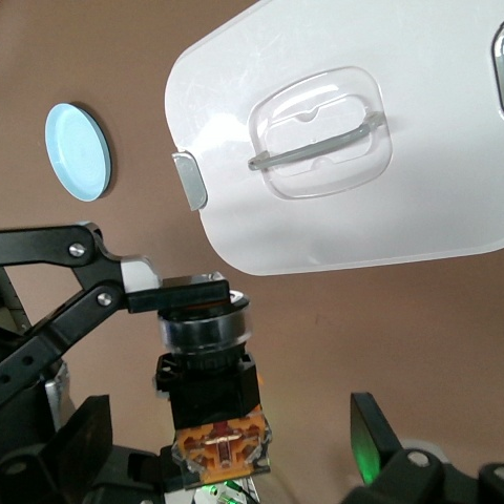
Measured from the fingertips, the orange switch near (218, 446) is 2.0cm away.
